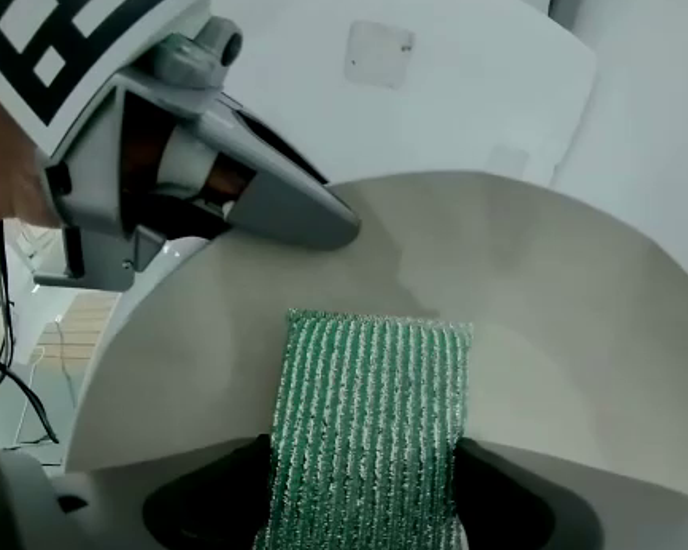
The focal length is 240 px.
- range the scrubber seen at x=367, y=455 to the point at x=383, y=429: 1.0 centimeters
- range the point at x=401, y=326 to the point at x=442, y=107: 23.5 centimeters
- range the point at x=412, y=226 to the point at x=393, y=353: 9.2 centimeters
